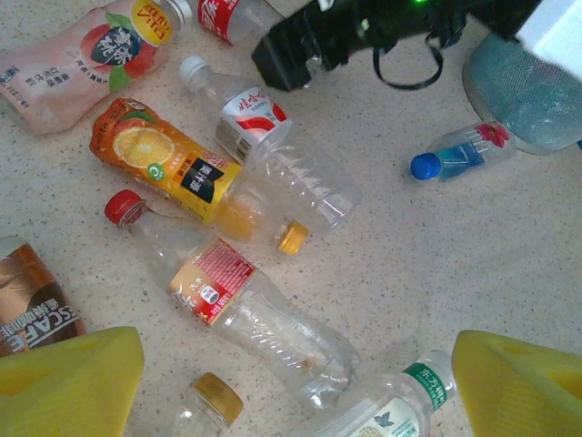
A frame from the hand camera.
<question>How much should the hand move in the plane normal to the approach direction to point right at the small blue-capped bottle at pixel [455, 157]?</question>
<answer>Right: 7.4 inches and down: 2.1 inches</answer>
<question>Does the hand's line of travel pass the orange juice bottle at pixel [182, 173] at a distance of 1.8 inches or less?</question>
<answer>No</answer>
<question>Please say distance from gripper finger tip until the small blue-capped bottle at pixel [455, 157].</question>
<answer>15.6 inches</answer>
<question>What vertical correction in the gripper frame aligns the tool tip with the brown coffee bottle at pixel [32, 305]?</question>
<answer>Down: 3.3 inches</answer>
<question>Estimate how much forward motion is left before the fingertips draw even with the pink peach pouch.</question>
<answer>10.8 inches</answer>
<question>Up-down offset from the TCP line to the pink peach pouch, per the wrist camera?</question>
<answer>Up: 2.4 inches</answer>
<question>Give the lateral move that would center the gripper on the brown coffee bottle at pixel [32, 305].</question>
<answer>Left: 6.8 inches</answer>
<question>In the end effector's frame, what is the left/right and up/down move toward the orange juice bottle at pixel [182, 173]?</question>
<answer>Left: 3.8 inches and down: 1.1 inches</answer>
